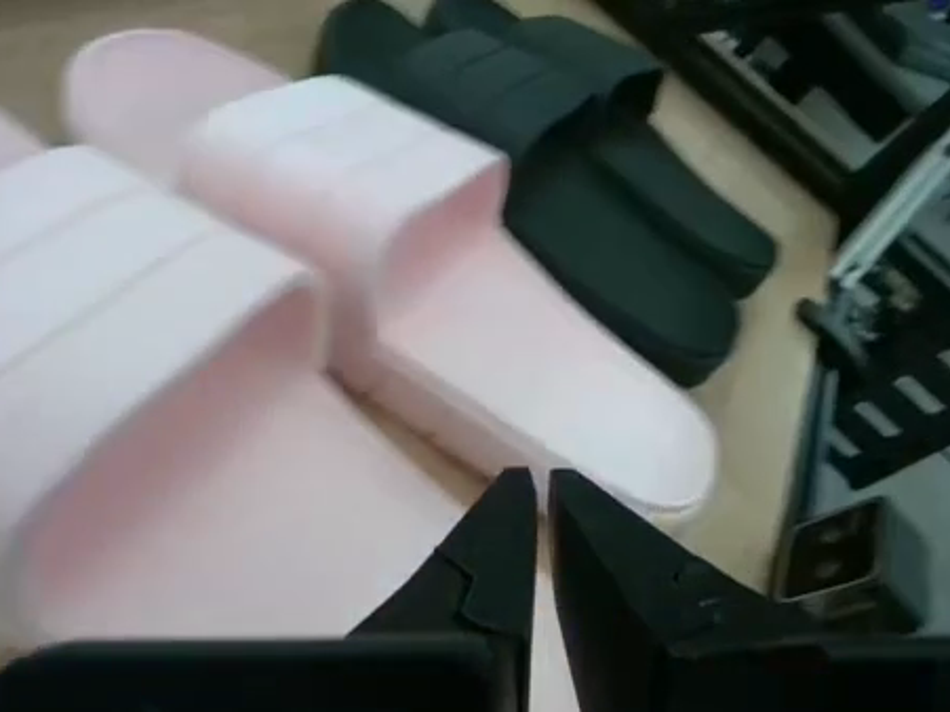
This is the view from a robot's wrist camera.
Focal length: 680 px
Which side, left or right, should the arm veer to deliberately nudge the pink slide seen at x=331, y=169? left
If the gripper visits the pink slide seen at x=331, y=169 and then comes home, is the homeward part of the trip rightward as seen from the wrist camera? yes
